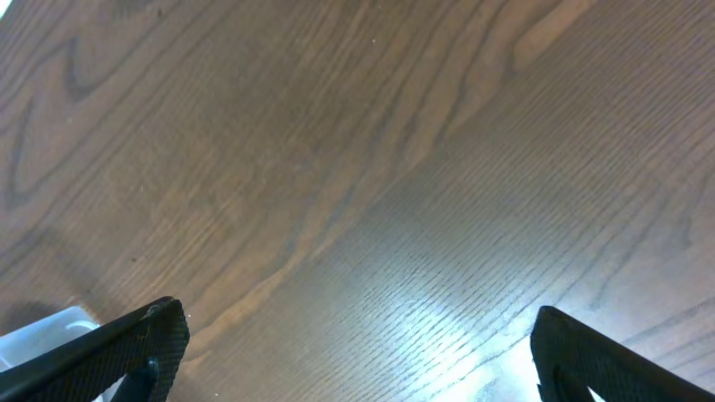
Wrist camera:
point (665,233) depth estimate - 261 millimetres
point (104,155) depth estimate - 332 millimetres
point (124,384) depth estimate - 83 millimetres
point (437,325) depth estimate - 304 millimetres
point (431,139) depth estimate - 279 millimetres
